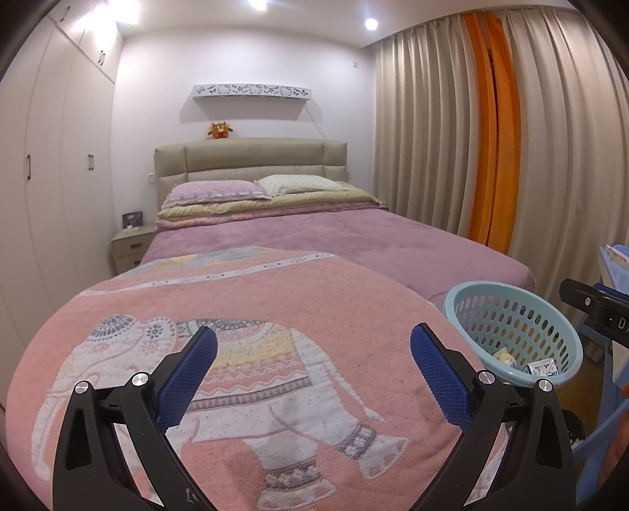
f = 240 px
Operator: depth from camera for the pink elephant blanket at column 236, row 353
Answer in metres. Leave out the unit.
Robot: 0.21
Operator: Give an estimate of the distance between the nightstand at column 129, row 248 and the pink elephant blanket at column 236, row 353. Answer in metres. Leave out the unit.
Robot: 2.04
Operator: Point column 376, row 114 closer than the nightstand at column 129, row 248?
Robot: no
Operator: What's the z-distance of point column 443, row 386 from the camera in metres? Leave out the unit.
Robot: 0.07
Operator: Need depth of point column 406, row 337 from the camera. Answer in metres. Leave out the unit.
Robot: 0.24
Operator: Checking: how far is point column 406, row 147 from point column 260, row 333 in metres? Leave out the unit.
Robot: 2.46
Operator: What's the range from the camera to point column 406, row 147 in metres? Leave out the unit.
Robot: 2.13
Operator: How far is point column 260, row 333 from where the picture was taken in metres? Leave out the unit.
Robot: 0.24
